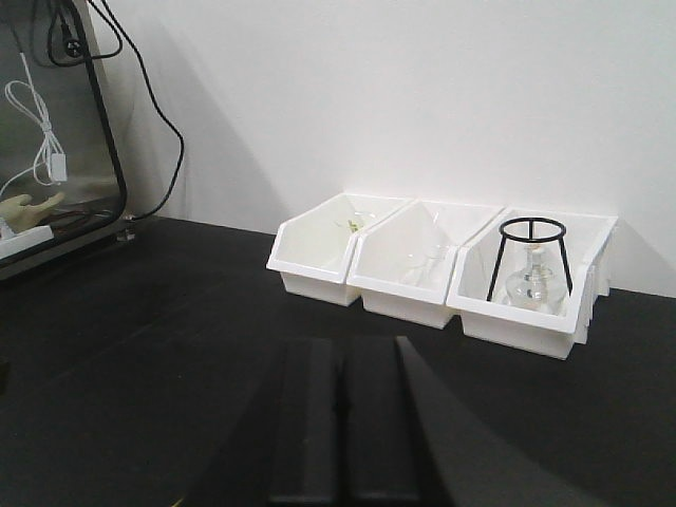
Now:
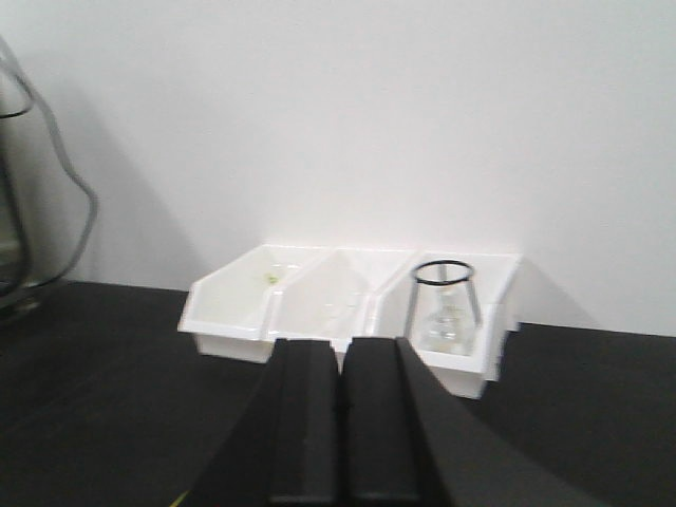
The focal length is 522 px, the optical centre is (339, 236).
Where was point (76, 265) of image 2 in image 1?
[169, 203]
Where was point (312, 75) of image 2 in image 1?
[407, 18]
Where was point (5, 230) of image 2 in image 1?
[105, 166]
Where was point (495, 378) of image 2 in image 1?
[583, 341]
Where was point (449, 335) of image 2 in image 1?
[536, 294]
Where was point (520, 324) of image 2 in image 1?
[609, 289]
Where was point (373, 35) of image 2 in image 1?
out of view
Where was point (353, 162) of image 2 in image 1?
[444, 111]
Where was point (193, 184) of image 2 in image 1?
[280, 129]
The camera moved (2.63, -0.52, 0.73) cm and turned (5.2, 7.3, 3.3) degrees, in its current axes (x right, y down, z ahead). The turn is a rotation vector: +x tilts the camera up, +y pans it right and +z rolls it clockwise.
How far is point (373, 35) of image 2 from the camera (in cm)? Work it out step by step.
Same point in image 1: out of view, so can't triangulate
Estimated depth ≈ 77.7 cm
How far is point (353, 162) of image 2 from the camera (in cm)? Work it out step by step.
Same point in image 1: (444, 111)
Lens distortion: small
Corrected for the turn = (444, 111) rotated by (-5.2, -7.3, -3.3) degrees = (369, 158)
Parallax in x = 369 − 353 = 16 px
Pixels from centre = 369 − 339 = 30 px
Depth = (focal length × move right − pixels from centre × move ahead) / parallax = (522 × 2.63 − 30 × 0.73) / 16 = (1372.86 − 21.9) / 16 = 1350.96 / 16 = 84.4 cm
